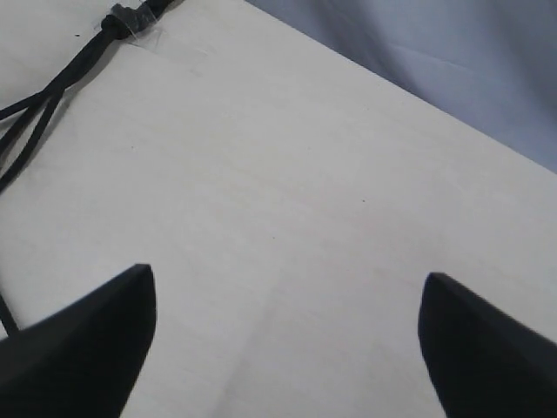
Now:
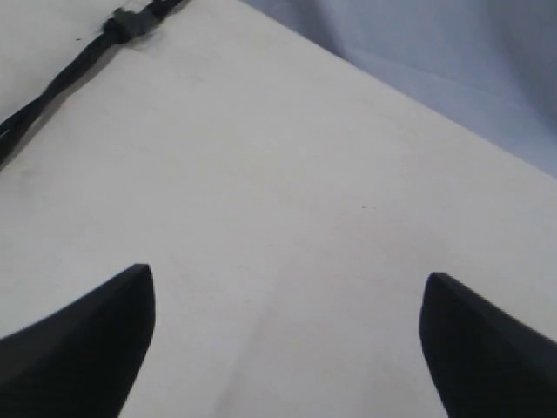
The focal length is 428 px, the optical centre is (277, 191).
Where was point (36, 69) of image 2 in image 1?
[37, 66]
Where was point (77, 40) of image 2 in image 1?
[77, 36]
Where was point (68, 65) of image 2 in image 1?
[69, 62]
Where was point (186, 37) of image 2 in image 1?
[186, 32]
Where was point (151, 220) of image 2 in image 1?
[154, 216]
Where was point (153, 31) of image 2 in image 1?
[152, 27]
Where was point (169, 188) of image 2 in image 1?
[171, 184]
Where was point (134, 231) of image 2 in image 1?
[137, 227]
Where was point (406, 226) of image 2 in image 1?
[403, 220]
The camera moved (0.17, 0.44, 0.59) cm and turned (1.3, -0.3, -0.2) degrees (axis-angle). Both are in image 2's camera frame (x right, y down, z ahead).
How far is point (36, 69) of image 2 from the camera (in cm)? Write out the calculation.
In image 1: (37, 66)
Lens distortion: small
Corrected for the turn = (37, 66) rotated by (-1.3, 0.3, 0.2) degrees = (42, 76)
Shift in y = 76 - 69 = 7 px, too small to triangulate
Depth by eye ≈ 36.0 cm
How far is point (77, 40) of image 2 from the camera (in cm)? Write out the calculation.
In image 1: (77, 36)
Lens distortion: small
Corrected for the turn = (77, 36) rotated by (-1.3, 0.3, 0.2) degrees = (82, 47)
Shift in y = 47 - 40 = 7 px, too small to triangulate
Depth by eye ≈ 38.5 cm
